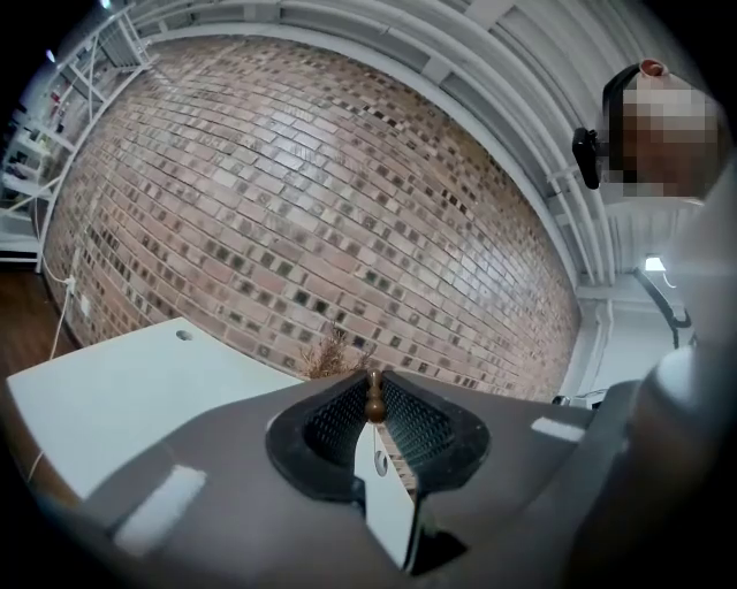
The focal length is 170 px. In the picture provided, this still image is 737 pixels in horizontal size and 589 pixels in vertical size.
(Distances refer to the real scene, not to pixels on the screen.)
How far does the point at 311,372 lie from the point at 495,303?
3.266ft

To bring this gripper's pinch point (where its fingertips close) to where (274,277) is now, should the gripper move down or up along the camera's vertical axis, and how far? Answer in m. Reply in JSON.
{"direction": "up", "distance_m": 0.102}

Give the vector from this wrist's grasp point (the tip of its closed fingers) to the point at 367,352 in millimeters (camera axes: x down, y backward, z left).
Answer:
(189, -558, 17)

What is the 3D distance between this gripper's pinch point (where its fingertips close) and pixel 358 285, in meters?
0.54

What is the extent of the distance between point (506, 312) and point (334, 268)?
1032 millimetres

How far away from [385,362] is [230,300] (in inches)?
25.12

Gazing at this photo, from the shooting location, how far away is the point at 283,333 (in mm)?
574

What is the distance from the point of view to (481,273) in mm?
825

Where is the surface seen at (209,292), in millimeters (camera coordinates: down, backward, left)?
(3, -487, 574)

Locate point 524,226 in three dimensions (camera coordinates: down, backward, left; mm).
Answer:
(-474, -958, -1106)

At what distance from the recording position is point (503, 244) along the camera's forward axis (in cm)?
87.9

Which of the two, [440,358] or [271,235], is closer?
[271,235]

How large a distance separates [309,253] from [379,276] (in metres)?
0.27

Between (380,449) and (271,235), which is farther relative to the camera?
(271,235)

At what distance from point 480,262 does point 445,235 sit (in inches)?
10.68

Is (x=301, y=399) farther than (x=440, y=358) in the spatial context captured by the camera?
No

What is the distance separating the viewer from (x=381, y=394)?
99 millimetres

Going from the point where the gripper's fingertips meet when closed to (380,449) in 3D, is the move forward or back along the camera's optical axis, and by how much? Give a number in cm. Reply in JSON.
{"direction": "forward", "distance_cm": 30.7}

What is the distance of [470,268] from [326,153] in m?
0.84

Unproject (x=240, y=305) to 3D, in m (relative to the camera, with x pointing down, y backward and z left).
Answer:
(0.048, -0.525, 0.456)

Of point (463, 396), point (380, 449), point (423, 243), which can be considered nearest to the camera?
point (463, 396)

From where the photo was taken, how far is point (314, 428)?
55 millimetres

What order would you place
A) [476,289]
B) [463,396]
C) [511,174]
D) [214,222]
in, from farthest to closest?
[511,174] → [476,289] → [214,222] → [463,396]

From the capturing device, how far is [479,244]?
2.669ft

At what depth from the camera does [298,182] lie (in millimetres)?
555

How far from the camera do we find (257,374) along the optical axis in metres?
0.48

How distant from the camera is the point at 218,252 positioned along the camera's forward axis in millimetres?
490
